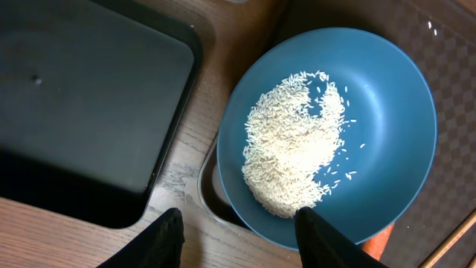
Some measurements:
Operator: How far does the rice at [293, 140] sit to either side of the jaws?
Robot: 0.06 m right.
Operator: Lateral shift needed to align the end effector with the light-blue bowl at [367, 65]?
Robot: 0.12 m right.
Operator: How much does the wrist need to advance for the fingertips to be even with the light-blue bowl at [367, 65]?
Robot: About 0.16 m.
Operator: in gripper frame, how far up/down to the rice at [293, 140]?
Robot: 0.04 m down.
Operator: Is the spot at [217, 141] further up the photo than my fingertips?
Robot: Yes.
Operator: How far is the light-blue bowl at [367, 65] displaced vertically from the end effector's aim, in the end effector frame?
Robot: 0.03 m up.
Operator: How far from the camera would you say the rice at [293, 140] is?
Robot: About 0.25 m.
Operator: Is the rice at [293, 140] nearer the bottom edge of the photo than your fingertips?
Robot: No.
